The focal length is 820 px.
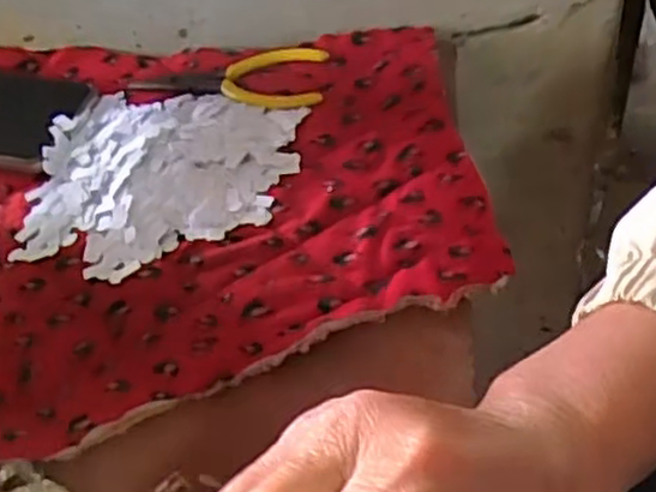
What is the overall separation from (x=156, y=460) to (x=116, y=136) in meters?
0.205

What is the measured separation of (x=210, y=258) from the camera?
16.80 inches

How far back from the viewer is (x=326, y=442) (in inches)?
7.95

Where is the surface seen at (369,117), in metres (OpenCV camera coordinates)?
(0.024, -0.073, 0.475)

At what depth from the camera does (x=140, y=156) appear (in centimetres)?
46.4

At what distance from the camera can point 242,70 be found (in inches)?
20.32

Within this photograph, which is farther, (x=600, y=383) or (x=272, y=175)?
(x=272, y=175)

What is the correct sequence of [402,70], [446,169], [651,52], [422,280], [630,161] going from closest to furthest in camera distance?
[422,280]
[446,169]
[402,70]
[651,52]
[630,161]

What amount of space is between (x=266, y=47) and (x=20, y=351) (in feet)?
0.816

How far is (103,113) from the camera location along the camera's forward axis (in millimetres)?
511

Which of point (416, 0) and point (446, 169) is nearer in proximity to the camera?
point (446, 169)

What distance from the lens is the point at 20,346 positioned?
15.79 inches

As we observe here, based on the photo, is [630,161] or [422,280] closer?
[422,280]

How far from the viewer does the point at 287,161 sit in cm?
46.4

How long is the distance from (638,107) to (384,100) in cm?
105.9

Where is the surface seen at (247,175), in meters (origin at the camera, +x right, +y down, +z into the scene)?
(-0.044, -0.038, 0.456)

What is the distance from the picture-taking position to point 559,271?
72.9 cm

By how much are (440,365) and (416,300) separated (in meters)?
0.034

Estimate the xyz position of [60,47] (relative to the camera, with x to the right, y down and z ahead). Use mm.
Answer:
(-173, -128, 546)

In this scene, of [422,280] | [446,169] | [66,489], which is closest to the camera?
[66,489]

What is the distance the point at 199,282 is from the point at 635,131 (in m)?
1.224

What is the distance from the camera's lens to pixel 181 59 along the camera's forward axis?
1.769 ft

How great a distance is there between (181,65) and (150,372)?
0.231 meters
